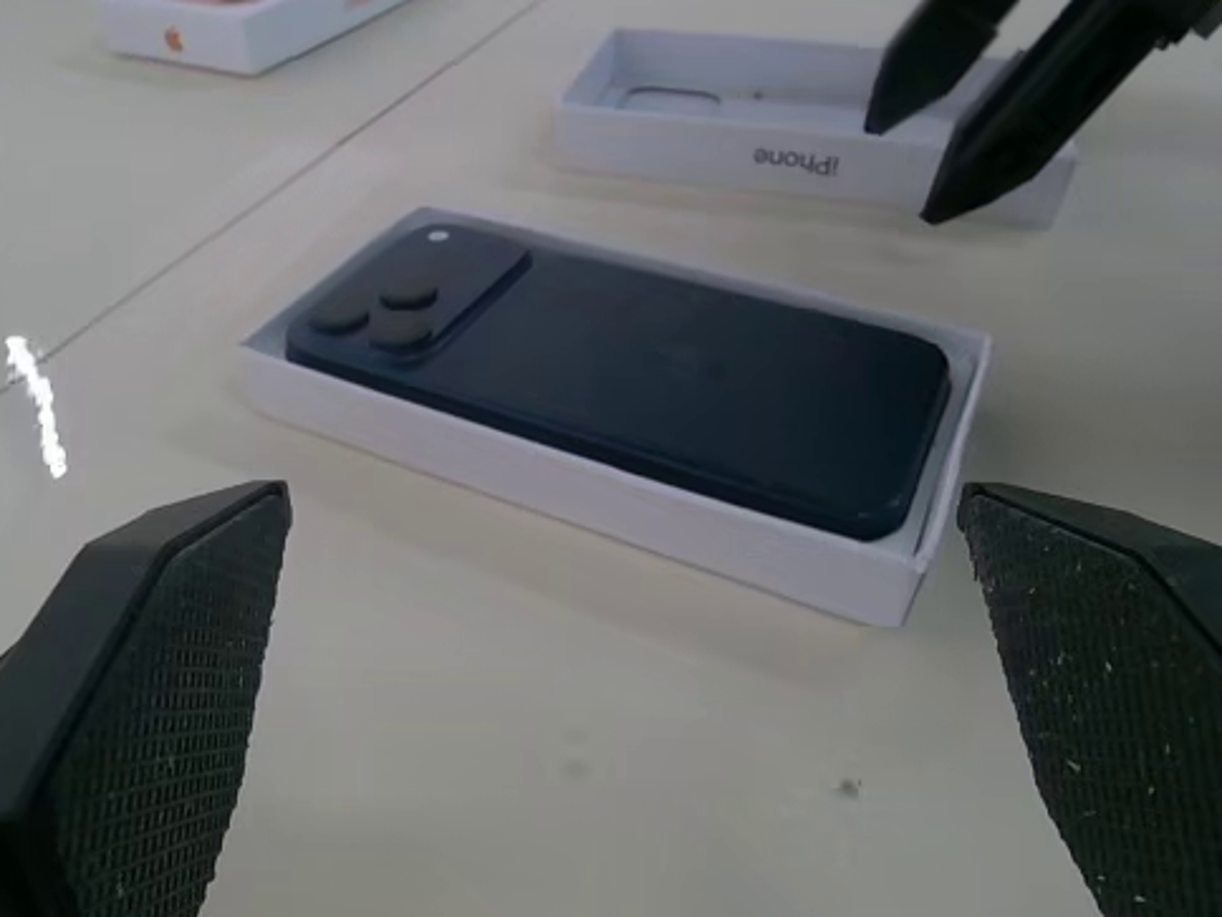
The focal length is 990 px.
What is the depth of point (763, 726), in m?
0.19
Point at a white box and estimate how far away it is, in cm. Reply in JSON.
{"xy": [864, 582], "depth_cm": 20.2}
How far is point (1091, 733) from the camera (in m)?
0.08
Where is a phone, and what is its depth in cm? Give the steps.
Location: (420, 334)
Endpoints: (333, 279), (928, 449)
Size in pixels = √((928 − 333)² + (449 − 279)²) = 619 px
True size ≈ 16.0 cm
Distance = focal length × true size ÷ size in pixels = 990 × 16.0 ÷ 619 = 25.6 cm
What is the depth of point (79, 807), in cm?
6.1
